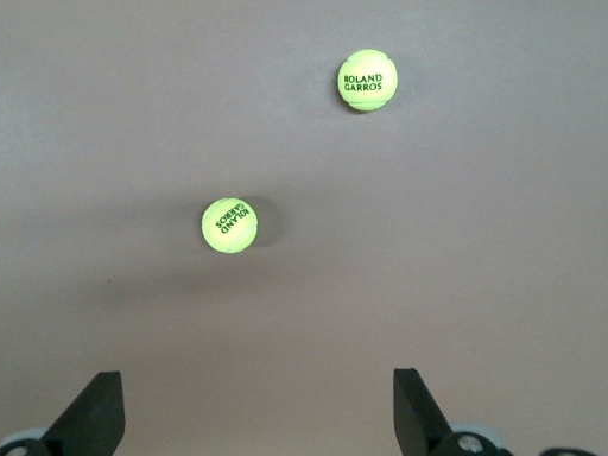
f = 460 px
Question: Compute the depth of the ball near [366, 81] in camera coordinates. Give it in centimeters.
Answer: 50.9

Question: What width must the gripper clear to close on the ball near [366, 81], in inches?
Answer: 2.5

